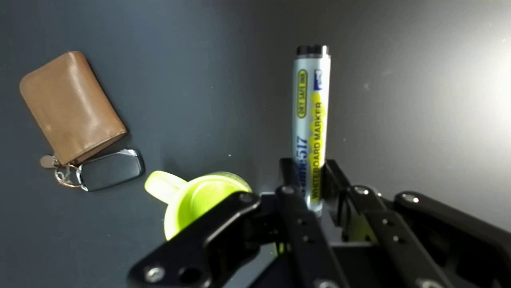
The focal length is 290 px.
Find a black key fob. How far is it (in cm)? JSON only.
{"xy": [112, 169], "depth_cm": 33.9}
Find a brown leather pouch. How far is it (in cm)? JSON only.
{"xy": [77, 118], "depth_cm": 32.5}
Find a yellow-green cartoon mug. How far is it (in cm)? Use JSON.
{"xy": [212, 189], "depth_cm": 34.9}
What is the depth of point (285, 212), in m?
0.10
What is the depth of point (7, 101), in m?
0.35
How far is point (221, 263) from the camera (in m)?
0.10
